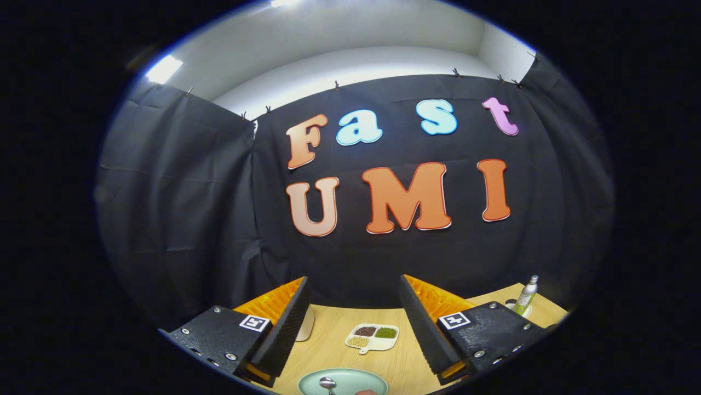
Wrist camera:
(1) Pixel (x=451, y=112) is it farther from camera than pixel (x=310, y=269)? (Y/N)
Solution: N
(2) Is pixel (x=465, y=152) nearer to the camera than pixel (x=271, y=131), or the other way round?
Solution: Pixel (x=465, y=152)
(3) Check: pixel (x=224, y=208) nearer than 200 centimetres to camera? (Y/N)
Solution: Y
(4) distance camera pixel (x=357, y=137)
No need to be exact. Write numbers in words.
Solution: Eighty centimetres
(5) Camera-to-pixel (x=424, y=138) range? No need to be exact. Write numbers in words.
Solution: Seventy centimetres
